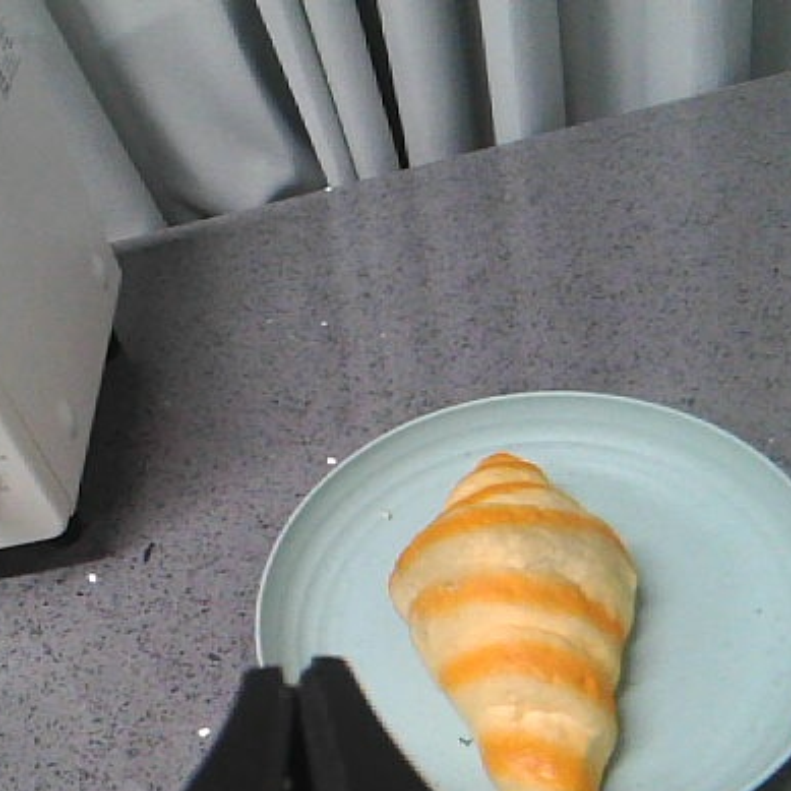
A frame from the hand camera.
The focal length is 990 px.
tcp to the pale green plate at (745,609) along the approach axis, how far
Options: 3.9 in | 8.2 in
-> 8.2 in
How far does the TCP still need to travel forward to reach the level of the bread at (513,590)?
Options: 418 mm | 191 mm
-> 191 mm
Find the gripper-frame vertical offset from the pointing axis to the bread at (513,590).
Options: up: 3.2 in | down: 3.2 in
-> down: 3.2 in
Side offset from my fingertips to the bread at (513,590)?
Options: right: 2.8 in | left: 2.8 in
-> right: 2.8 in
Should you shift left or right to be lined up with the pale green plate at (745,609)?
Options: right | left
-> right
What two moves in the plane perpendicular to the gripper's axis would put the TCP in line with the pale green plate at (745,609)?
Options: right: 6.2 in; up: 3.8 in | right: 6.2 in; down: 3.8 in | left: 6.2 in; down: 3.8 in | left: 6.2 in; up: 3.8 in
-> right: 6.2 in; down: 3.8 in
